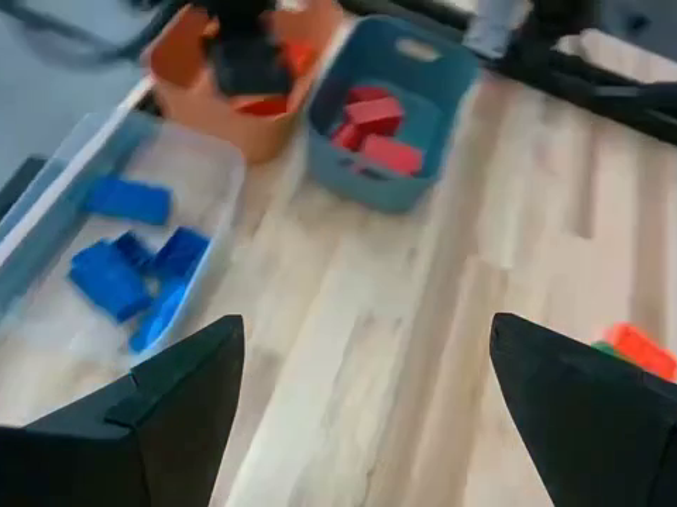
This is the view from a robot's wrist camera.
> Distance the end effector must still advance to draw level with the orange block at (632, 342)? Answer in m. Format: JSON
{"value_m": 0.285}
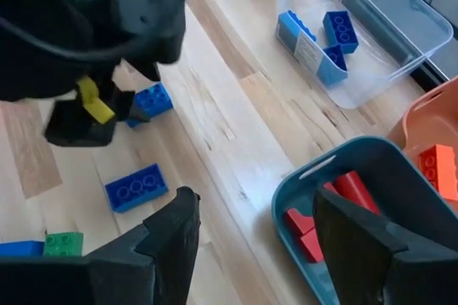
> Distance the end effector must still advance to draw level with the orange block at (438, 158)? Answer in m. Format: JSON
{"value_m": 0.195}
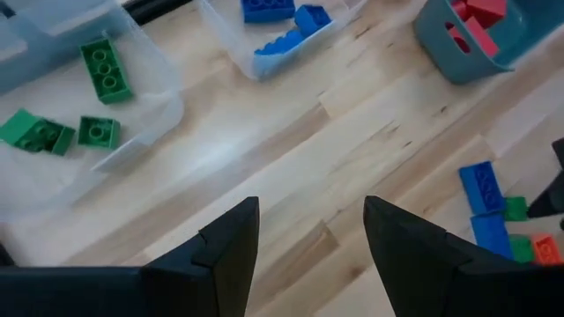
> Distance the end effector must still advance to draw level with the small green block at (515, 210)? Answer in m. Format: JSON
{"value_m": 0.233}
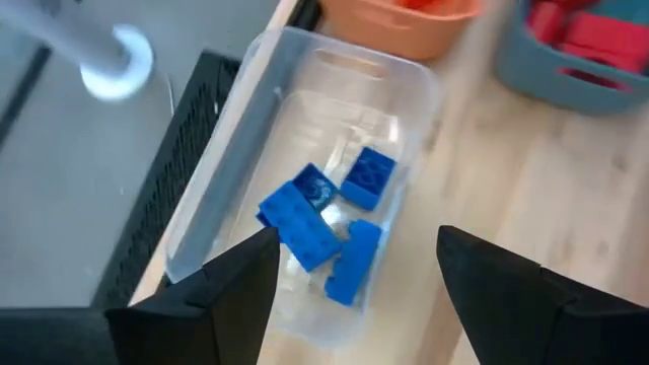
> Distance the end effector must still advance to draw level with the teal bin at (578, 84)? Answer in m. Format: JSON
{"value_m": 0.158}
